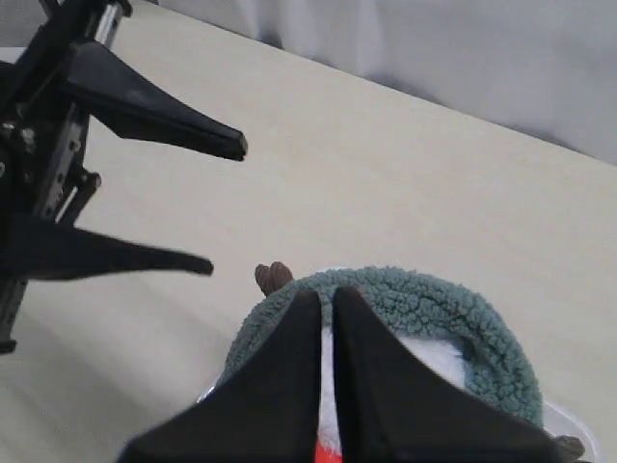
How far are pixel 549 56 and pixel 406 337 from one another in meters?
0.41

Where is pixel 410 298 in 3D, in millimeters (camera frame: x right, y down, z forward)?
(46, 38, 212)

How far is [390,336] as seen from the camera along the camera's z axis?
9.0 centimetres

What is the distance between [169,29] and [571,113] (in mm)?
568

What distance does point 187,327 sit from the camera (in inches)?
16.47

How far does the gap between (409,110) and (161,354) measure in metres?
0.40

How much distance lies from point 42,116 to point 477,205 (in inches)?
16.62

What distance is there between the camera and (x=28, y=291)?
445 millimetres

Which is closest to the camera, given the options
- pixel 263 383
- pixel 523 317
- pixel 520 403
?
pixel 263 383

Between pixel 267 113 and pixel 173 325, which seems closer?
pixel 173 325

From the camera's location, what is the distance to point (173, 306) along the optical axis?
0.43 meters

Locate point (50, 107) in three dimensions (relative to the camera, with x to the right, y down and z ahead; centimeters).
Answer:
(-9.7, -4.0, 18.1)

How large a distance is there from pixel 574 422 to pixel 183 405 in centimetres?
29.8

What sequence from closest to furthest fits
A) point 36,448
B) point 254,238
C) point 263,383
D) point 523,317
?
1. point 263,383
2. point 36,448
3. point 523,317
4. point 254,238

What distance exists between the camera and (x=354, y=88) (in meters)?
0.63

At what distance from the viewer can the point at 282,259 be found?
0.46 metres

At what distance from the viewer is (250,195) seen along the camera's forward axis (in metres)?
0.51

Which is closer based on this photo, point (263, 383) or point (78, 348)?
point (263, 383)

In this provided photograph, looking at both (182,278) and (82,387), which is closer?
(82,387)

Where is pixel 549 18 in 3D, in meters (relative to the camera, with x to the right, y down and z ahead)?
(0.239, -0.190, 0.472)

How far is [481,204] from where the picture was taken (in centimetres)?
49.8

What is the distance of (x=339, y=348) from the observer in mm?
97

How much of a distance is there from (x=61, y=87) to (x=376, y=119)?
45.2 cm
